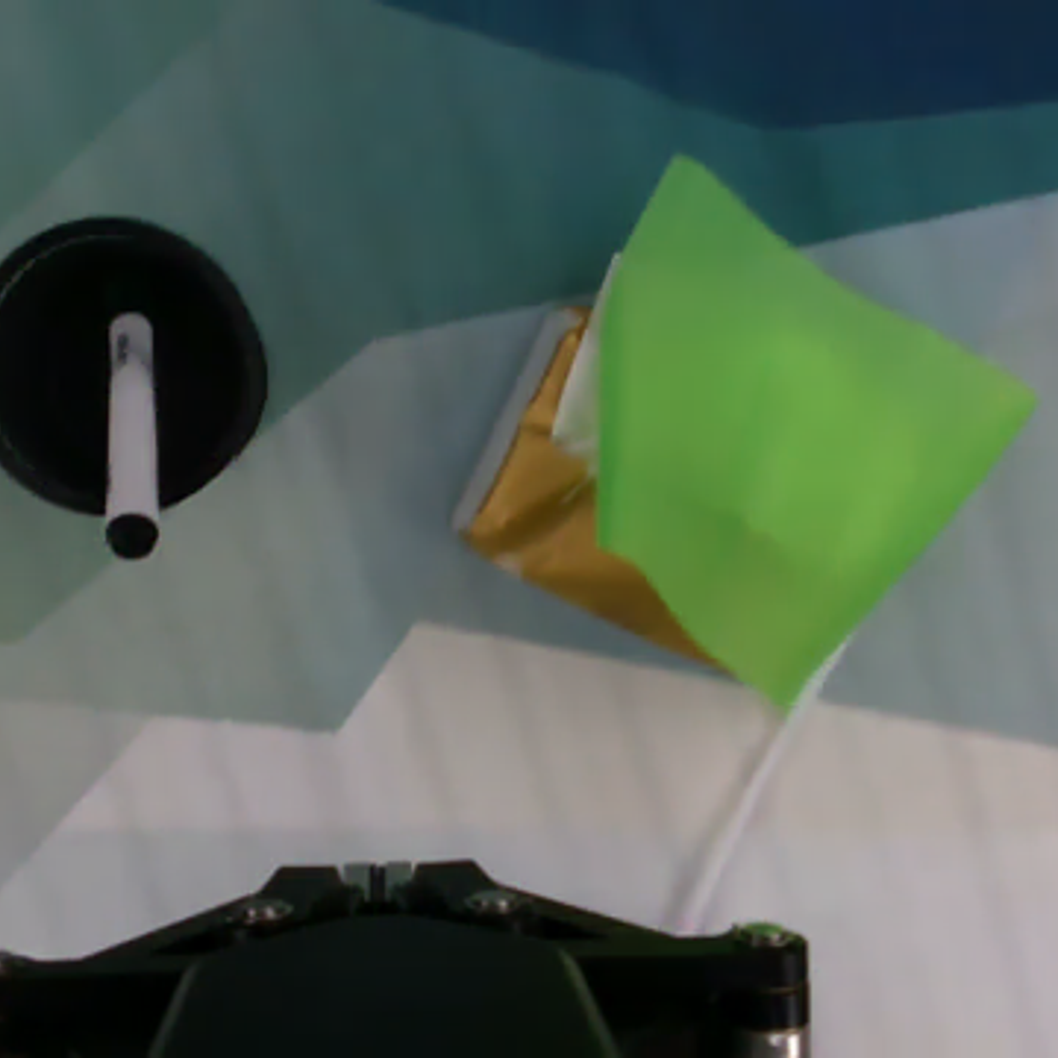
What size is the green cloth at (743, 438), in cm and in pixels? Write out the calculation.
True span ~ 13.3 cm
Opposite edges: (603, 343), (914, 554)
Span in the image = sqrt((914 - 603)**2 + (554 - 343)**2) = 376 px
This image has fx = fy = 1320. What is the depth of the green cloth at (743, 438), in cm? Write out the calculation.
Depth = focal length * true span / span in the image = 1320 * 13.3 / 376 = 46.7 cm
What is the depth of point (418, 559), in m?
0.514
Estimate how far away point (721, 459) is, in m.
0.449
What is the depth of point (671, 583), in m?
0.429
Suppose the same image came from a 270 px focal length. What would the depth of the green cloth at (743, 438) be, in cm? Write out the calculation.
Depth = focal length * true span / span in the image = 270 * 13.3 / 376 = 9.6 cm
